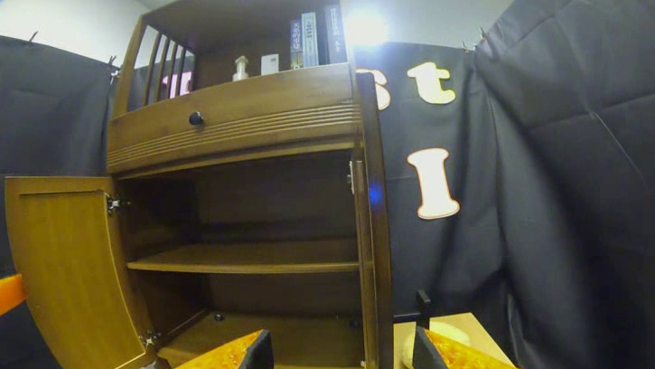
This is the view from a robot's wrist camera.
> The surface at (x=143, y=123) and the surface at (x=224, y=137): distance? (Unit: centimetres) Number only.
8.5
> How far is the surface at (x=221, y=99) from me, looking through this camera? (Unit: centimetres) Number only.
19.2
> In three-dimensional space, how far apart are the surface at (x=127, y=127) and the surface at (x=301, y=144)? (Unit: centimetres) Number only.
15.9
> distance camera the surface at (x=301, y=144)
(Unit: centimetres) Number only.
18.7
